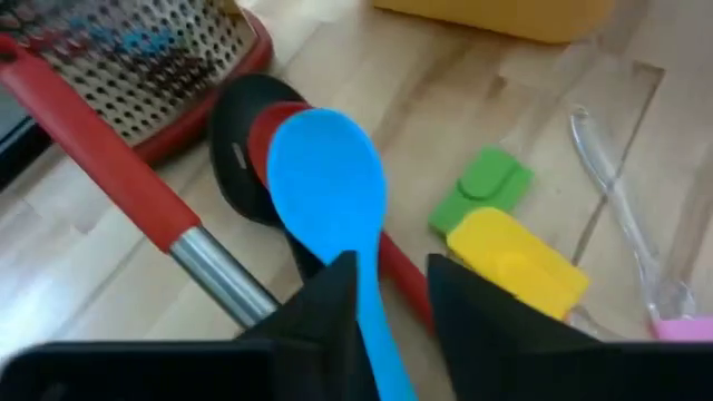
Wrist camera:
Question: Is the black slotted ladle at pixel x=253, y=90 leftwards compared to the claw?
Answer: yes

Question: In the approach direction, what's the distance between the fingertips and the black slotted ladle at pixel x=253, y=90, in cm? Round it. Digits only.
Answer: 13

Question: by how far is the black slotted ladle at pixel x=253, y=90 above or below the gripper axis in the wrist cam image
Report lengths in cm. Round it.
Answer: up by 5

